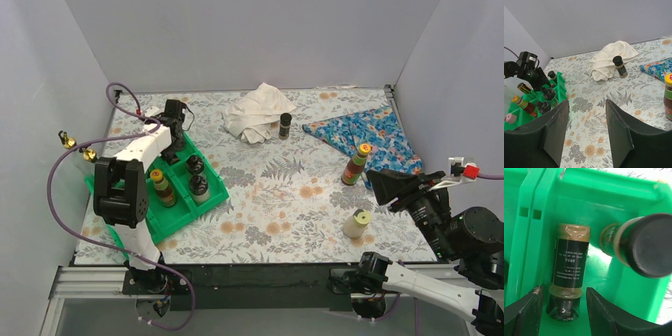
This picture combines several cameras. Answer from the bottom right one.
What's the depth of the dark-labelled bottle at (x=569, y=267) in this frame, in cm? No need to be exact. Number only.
17
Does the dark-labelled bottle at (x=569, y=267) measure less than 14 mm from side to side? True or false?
False
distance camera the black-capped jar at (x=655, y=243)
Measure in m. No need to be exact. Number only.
0.10
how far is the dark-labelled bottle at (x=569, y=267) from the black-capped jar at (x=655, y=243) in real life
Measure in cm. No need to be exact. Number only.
9
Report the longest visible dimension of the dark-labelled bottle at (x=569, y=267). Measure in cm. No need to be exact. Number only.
10
